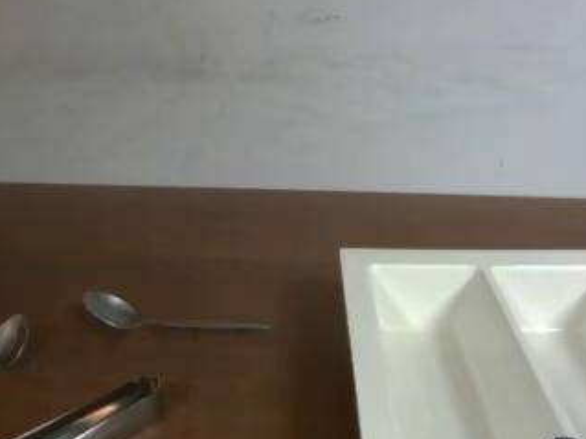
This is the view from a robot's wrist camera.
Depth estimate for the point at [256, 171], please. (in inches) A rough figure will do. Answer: 25 in.
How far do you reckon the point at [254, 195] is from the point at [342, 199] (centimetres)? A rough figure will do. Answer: 9 cm.
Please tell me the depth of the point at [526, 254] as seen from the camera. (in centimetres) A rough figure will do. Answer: 40 cm.
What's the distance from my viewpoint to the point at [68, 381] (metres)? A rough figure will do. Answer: 0.36 m.
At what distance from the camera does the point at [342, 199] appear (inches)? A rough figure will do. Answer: 24 in.
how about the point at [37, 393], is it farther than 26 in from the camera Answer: No.
